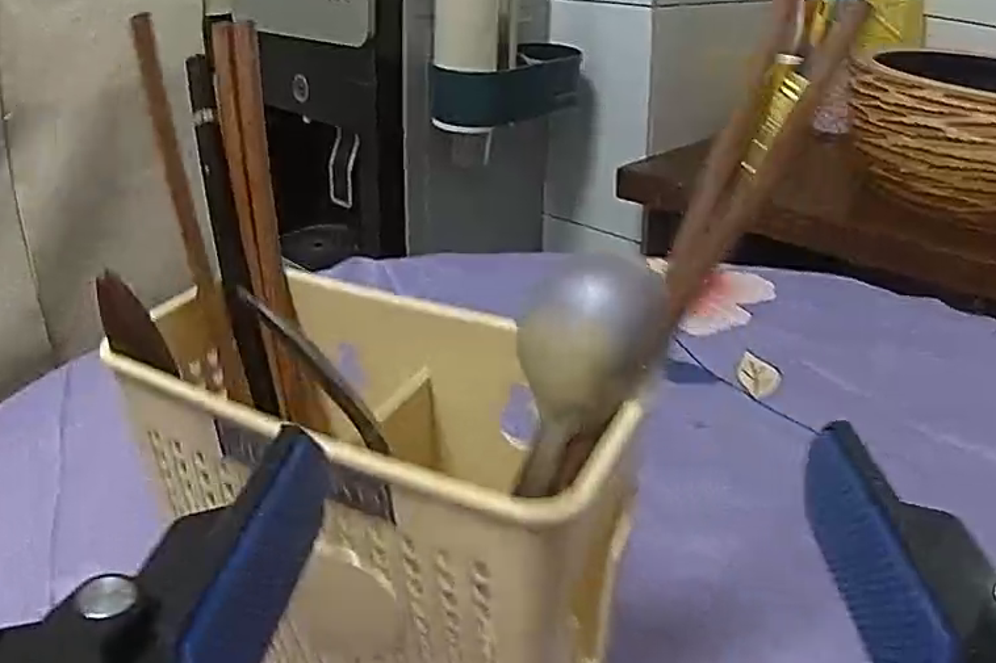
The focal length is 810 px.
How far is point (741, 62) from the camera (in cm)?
110.0
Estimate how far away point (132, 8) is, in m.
0.913
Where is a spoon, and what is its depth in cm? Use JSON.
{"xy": [588, 322], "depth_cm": 17.9}
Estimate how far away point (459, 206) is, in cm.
98.1
